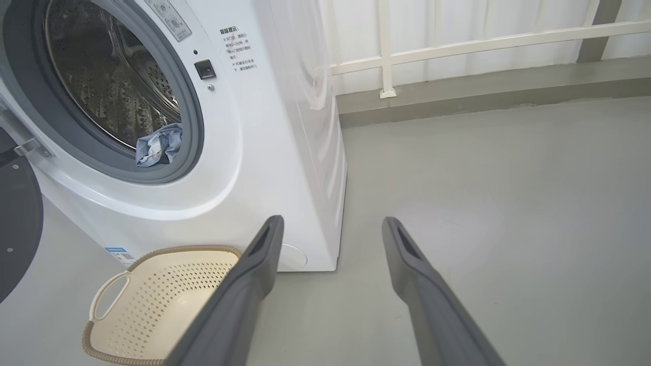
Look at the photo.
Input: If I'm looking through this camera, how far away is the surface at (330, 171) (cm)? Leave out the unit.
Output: 55.8
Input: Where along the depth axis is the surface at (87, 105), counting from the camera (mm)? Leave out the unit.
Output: 463
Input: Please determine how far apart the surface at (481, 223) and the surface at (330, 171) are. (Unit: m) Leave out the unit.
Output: 0.371
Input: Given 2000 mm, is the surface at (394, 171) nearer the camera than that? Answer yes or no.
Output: yes
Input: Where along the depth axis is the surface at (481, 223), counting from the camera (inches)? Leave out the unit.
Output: 22.4
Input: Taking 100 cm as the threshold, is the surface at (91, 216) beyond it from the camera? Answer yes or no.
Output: no
